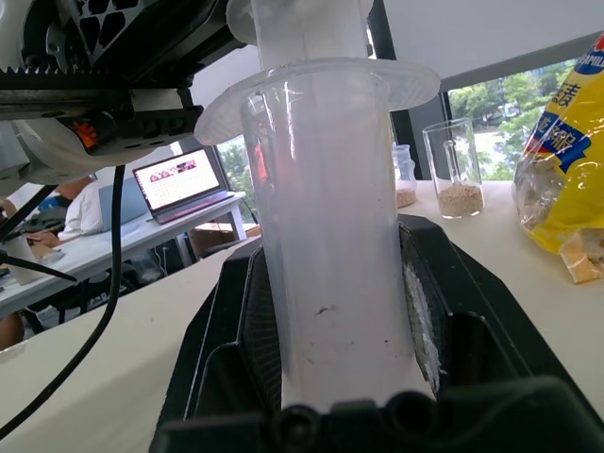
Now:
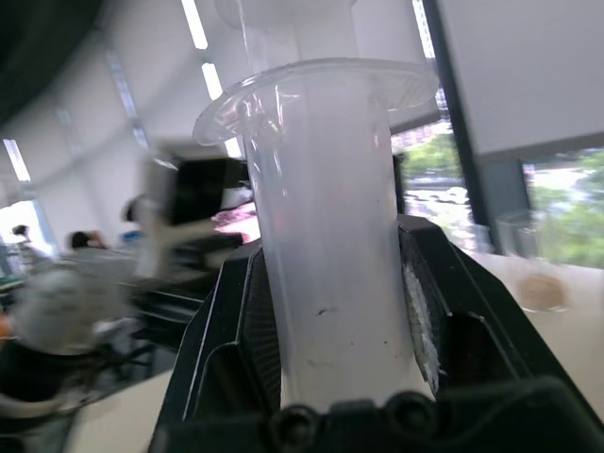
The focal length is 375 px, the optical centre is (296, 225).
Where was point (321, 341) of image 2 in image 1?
moved
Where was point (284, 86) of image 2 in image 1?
moved
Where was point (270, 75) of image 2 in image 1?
moved
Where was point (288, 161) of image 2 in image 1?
moved
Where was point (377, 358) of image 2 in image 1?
moved
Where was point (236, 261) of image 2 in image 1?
on the gripper
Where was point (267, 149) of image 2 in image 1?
moved
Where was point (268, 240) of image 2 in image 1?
moved
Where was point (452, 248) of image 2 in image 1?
on the gripper
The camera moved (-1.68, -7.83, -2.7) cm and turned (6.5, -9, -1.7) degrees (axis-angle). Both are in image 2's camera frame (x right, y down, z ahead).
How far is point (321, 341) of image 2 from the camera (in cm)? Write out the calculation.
In image 1: it moved, so can't triangulate
Depth by eye ≈ 8.3 cm
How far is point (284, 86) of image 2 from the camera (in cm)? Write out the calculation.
In image 1: it moved, so can't triangulate
Depth by eye ≈ 7.5 cm
